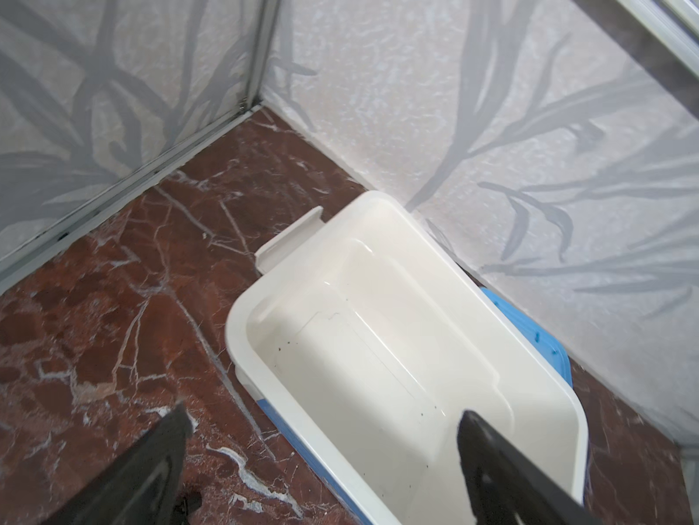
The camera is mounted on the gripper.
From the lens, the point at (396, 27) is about 44.4 cm away.
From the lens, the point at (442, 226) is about 64.0 cm away.
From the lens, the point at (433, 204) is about 61.4 cm away.
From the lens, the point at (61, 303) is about 28.8 cm away.
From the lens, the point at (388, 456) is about 39.2 cm away.
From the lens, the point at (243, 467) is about 31.1 cm away.
